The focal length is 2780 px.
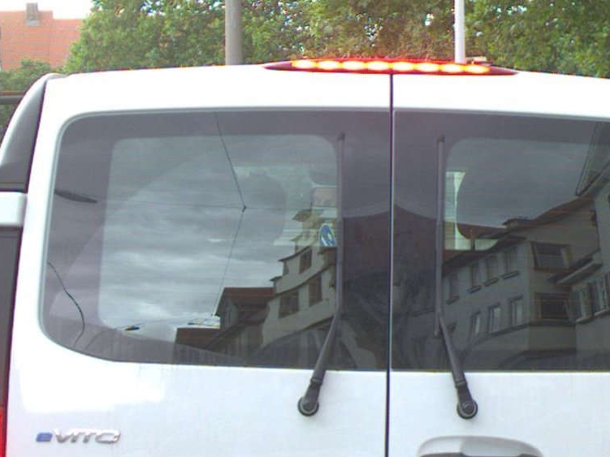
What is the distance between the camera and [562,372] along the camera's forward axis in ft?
17.6

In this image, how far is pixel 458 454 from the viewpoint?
5.43 metres

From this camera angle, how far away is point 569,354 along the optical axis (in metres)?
5.49

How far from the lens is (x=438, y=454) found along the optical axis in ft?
17.8

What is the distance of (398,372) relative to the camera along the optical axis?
213 inches

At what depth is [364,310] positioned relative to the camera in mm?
5503

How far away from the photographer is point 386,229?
18.1 feet

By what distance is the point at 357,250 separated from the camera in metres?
5.36

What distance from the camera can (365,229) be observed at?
5509mm
